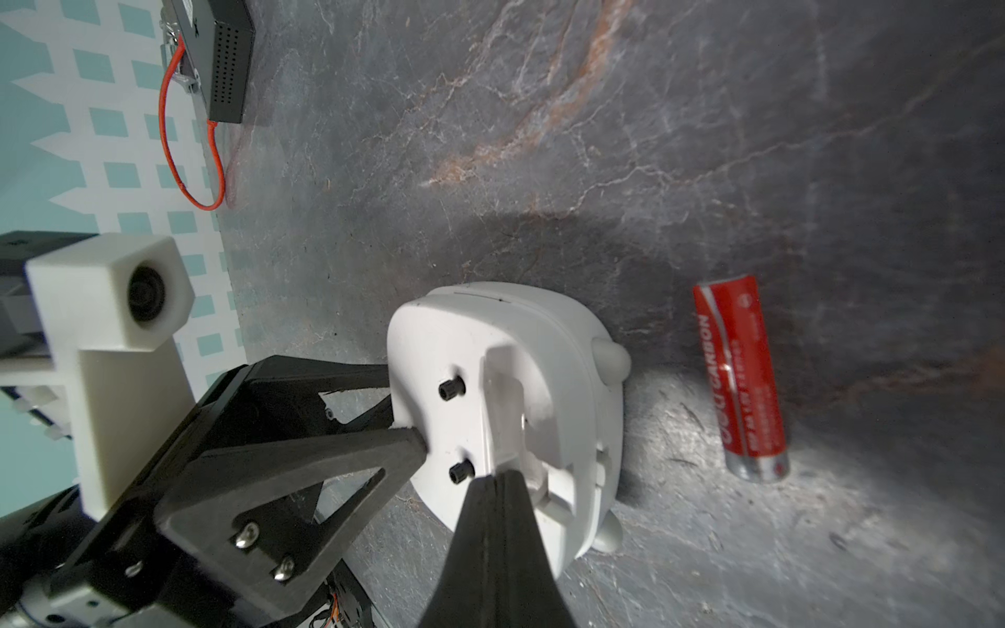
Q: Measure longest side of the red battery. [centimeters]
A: 5
